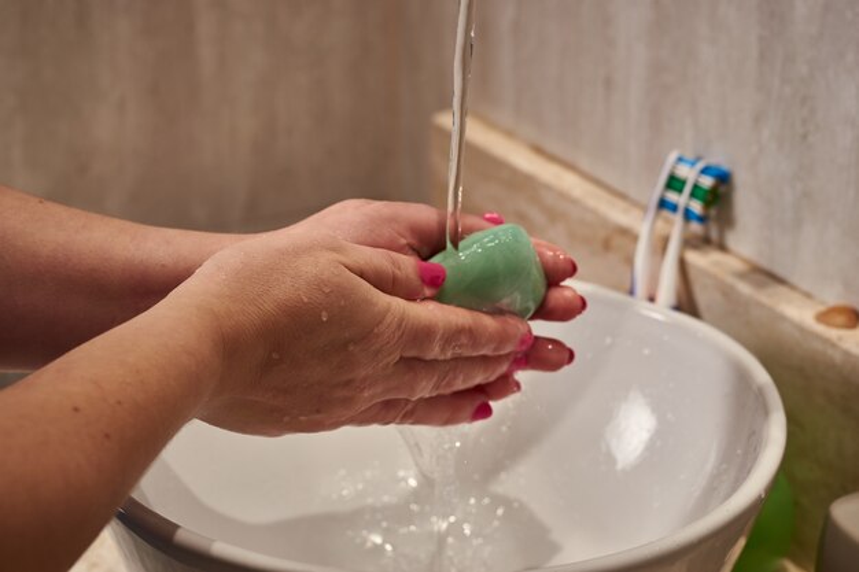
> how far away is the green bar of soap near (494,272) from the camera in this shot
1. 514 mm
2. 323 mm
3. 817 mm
3
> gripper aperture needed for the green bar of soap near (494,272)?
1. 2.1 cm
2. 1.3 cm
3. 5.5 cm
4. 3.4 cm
3
